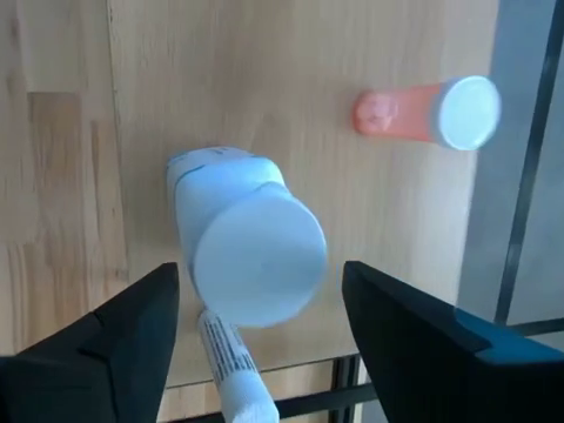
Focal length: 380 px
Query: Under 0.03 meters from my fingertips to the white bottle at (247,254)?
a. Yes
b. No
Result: a. Yes
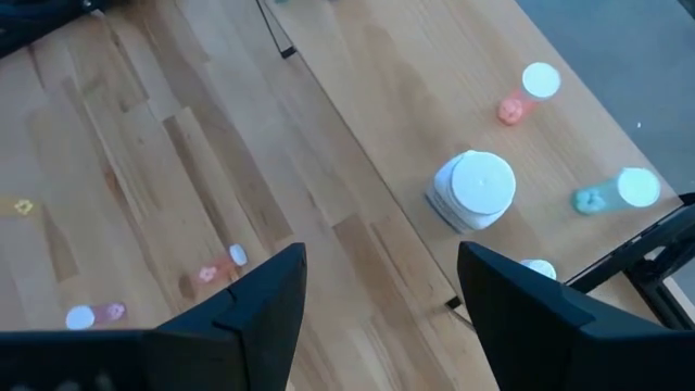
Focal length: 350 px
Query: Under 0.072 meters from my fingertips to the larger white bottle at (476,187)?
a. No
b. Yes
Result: a. No
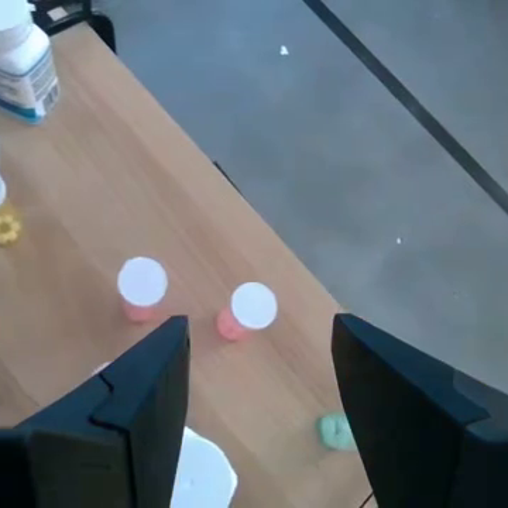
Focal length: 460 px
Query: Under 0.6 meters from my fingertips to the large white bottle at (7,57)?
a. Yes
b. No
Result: a. Yes
